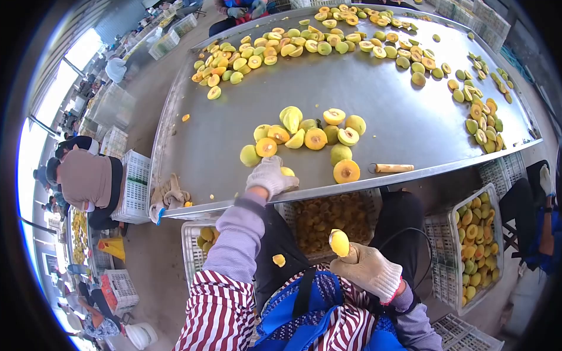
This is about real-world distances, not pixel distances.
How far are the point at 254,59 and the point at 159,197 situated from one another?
2.262 feet

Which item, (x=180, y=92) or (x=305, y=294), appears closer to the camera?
(x=305, y=294)

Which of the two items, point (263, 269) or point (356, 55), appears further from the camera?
point (356, 55)

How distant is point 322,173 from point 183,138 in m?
0.589

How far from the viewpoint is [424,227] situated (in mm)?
674

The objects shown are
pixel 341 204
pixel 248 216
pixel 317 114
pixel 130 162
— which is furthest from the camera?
pixel 130 162

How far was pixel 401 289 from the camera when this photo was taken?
196mm

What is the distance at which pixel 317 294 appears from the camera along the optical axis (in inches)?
12.87

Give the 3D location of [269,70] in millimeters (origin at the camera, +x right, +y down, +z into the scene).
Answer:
(-57, -440, 672)

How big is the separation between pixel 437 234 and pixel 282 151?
787 millimetres

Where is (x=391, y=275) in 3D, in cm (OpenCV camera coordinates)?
(16.6, 15.5, 20.8)

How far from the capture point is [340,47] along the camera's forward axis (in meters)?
0.575

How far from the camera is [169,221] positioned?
3.332 feet

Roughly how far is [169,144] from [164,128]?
10.6 cm

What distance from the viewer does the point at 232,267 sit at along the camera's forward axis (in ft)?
0.888

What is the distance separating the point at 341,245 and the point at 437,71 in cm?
80.0

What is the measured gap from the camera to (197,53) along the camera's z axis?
934mm

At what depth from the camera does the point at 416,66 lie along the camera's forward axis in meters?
0.474

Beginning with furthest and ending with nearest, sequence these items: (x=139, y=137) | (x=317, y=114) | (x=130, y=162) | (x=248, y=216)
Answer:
(x=139, y=137)
(x=130, y=162)
(x=317, y=114)
(x=248, y=216)

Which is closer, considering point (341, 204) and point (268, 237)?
point (268, 237)

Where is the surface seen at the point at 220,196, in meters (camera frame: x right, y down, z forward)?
(-0.196, 0.066, 0.563)

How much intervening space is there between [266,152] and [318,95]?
265mm

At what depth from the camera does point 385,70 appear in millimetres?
524
